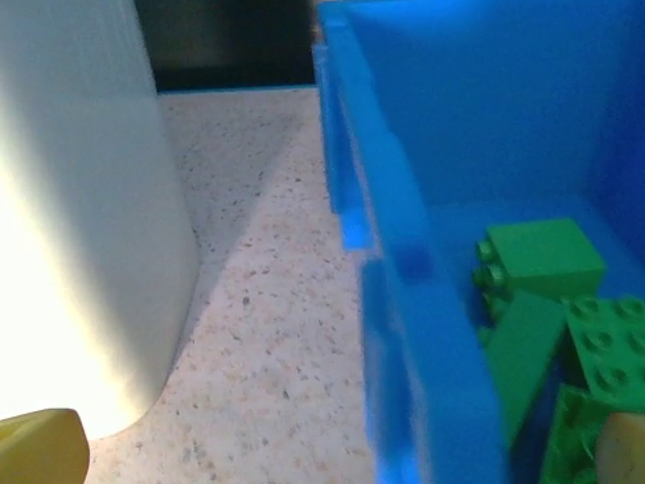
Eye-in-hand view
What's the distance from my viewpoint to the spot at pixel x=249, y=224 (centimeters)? It's about 29.6cm away.
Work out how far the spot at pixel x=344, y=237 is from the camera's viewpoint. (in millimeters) Somewhere near 265mm.
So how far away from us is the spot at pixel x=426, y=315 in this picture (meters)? 0.085m, roughly.
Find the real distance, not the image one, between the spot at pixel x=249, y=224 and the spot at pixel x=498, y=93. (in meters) Approximately 0.149m.
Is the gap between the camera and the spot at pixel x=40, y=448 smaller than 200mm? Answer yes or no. yes
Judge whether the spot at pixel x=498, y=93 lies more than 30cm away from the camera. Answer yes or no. no
